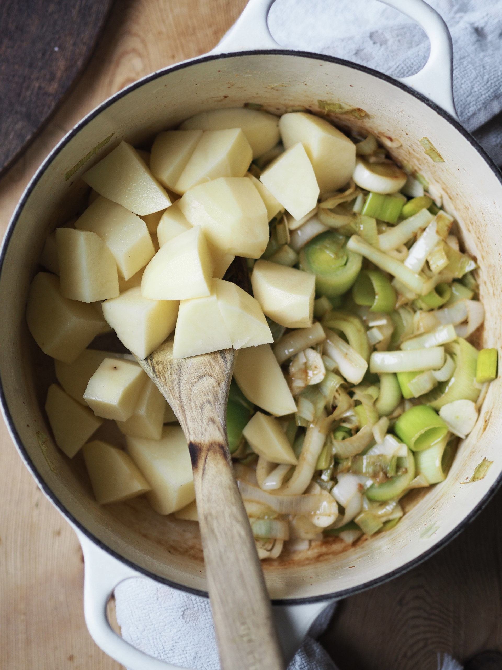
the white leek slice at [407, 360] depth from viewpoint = 35.9 centimetres
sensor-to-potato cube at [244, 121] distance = 34.5 centimetres
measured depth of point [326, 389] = 36.1 centimetres
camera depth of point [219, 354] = 32.0 centimetres
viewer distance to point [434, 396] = 36.8 centimetres
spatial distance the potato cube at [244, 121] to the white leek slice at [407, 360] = 14.6 centimetres
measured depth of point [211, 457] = 30.0 centimetres
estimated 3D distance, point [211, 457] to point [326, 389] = 8.7 centimetres
